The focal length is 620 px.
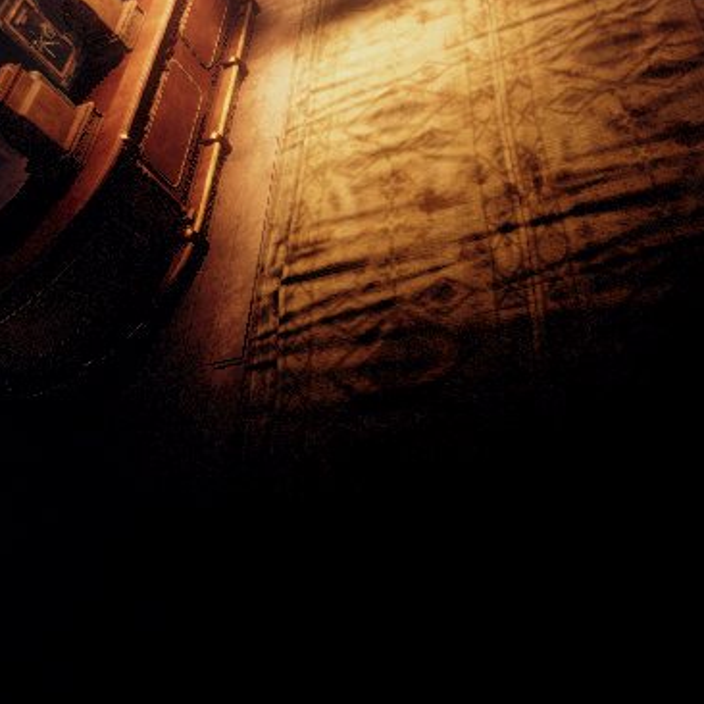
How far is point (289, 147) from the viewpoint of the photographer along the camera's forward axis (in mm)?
4703

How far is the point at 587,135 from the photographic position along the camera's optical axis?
348cm

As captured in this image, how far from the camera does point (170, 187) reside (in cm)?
444

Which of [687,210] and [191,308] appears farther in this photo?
[191,308]

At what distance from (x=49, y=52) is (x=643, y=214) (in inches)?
237

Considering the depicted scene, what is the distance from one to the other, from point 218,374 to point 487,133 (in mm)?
2328

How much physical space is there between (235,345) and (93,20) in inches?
102

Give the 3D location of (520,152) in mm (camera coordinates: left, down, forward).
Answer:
(-1061, -1263, 3657)

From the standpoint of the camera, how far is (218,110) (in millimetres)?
5154

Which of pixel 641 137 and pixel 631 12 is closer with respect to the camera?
pixel 641 137

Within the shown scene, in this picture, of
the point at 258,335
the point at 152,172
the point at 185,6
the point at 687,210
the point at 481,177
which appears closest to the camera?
the point at 687,210

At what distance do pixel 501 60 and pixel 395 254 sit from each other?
5.63 feet

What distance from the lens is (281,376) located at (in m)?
3.74

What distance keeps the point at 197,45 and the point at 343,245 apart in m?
2.47

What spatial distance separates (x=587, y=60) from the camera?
3.73m

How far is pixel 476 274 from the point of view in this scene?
3.42 metres

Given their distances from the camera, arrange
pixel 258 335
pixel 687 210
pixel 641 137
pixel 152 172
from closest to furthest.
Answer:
pixel 687 210
pixel 641 137
pixel 258 335
pixel 152 172

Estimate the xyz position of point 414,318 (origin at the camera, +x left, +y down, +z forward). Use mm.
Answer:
(-361, -210, 3482)

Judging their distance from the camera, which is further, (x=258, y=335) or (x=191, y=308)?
(x=191, y=308)

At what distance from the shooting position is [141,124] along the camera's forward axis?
4262 mm

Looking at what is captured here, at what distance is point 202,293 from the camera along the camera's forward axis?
4.42 meters

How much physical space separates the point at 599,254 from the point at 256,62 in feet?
12.9

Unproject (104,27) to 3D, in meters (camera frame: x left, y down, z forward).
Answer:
(1.79, -2.37, 4.36)
